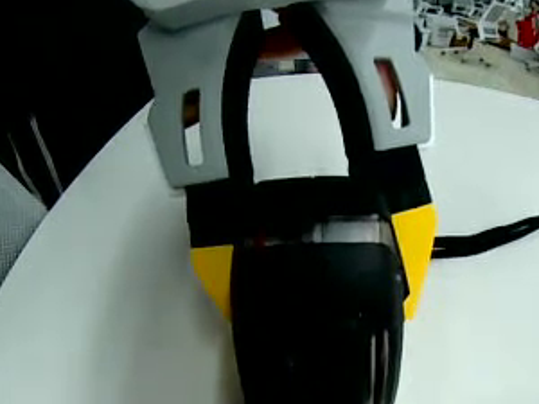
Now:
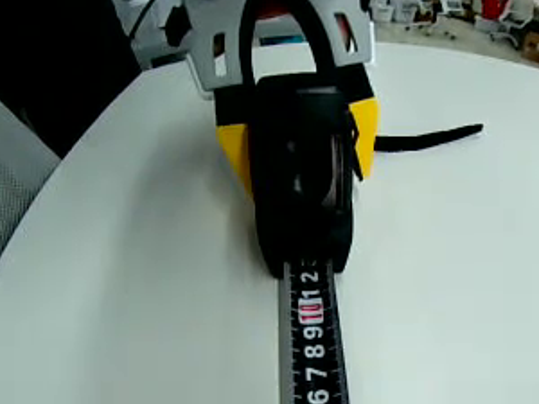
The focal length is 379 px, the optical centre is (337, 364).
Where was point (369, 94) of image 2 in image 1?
[425, 198]
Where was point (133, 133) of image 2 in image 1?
[125, 188]
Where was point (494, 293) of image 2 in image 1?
out of view
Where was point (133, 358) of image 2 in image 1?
out of view
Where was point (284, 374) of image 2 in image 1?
out of view
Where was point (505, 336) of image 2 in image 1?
out of view
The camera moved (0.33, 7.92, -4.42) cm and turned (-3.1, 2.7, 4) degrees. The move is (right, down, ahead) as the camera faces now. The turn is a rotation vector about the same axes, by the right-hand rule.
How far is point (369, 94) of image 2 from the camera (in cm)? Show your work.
Match in image 1: (425, 198)
Lens distortion: too large to triangulate
Depth ~ 17.0 cm
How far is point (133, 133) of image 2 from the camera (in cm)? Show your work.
Match in image 1: (125, 188)
Lens distortion: too large to triangulate
Depth ~ 27.4 cm
